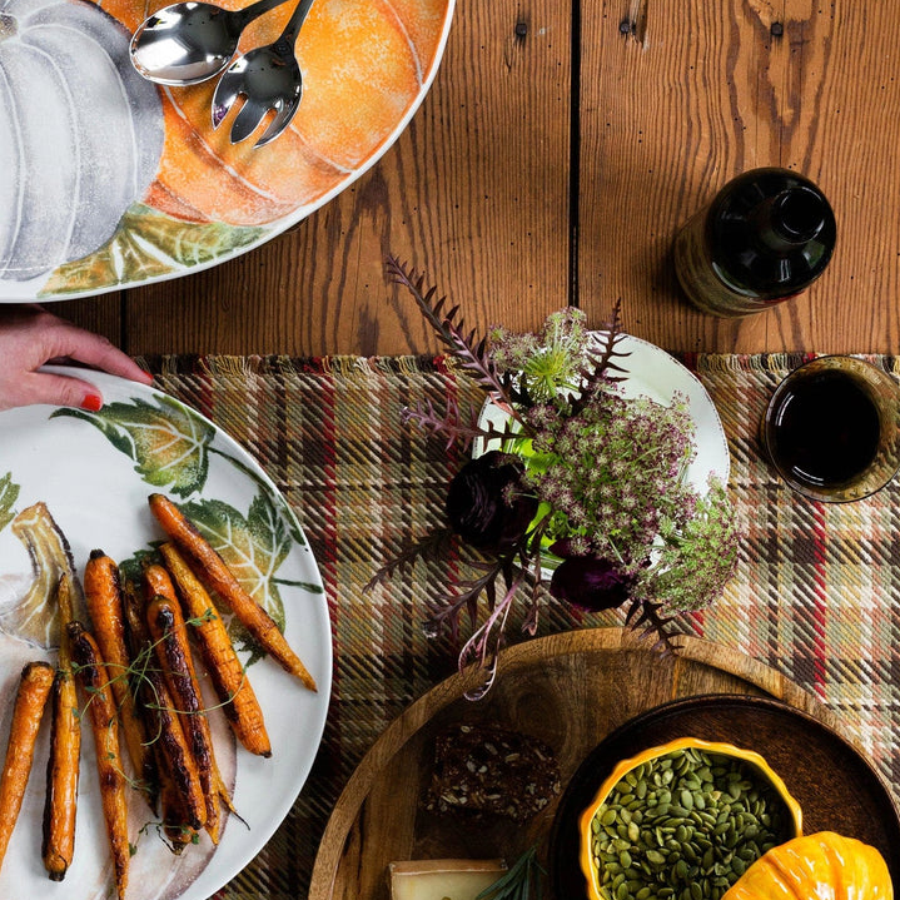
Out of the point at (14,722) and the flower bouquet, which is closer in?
The flower bouquet
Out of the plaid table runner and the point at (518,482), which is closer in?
The point at (518,482)
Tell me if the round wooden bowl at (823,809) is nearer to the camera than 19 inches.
No
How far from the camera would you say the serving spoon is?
35.5 inches
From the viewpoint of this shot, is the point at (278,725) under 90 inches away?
Yes
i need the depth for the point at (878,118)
39.6 inches
